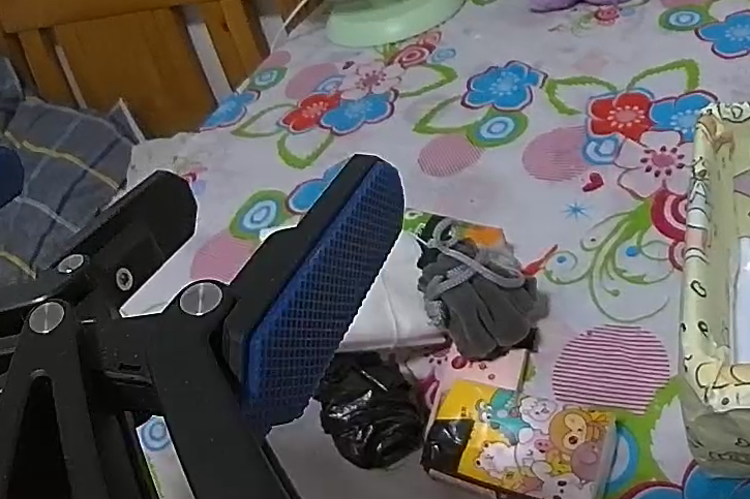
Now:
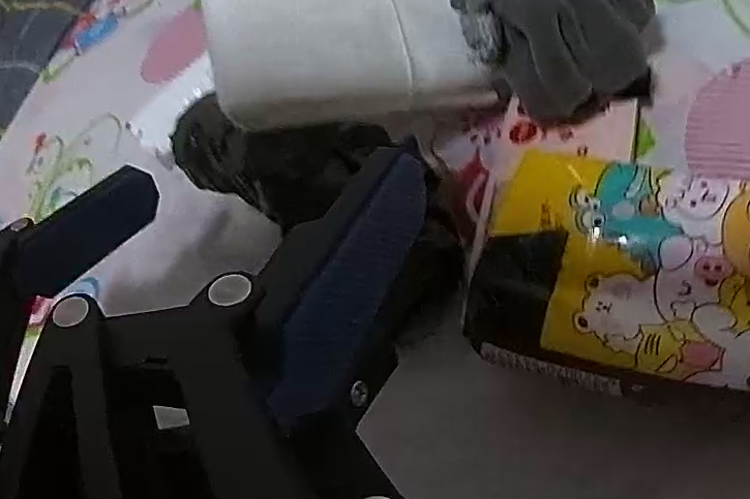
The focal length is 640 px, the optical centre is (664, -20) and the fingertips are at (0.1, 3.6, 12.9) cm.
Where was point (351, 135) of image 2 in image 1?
[360, 358]
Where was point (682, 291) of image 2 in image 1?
[528, 454]
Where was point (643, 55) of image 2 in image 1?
[530, 325]
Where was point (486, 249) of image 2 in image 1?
[434, 425]
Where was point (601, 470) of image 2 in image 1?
out of view
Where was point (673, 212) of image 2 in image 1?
[526, 416]
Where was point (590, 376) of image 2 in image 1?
[481, 488]
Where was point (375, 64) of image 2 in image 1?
[377, 324]
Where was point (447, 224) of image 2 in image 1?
[414, 410]
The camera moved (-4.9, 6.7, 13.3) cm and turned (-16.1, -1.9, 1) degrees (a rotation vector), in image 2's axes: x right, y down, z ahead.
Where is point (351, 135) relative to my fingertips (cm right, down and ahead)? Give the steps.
Match in image 1: (360, 358)
Lens distortion: too large to triangulate
Estimated depth ≈ 15.2 cm
Right of the camera ≈ -8.3 cm
Down from the camera ≈ 4.1 cm
From the fingertips = (right, down, depth) − fingertips = (-8.3, 4.1, 15.2) − (0.1, 3.6, 12.9) = (-8.4, 0.5, 2.3) cm
Would closing now pinch that exact spot? no
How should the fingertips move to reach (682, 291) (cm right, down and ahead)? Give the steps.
Match in image 1: (528, 454)
Lens distortion: too large to triangulate
Estimated depth ≈ 11.8 cm
Right of the camera ≈ 0.4 cm
Down from the camera ≈ 6.3 cm
From the fingertips = (right, down, depth) − fingertips = (0.4, 6.3, 11.8) − (0.1, 3.6, 12.9) = (0.3, 2.7, -1.1) cm
Would closing now pinch that exact spot? no
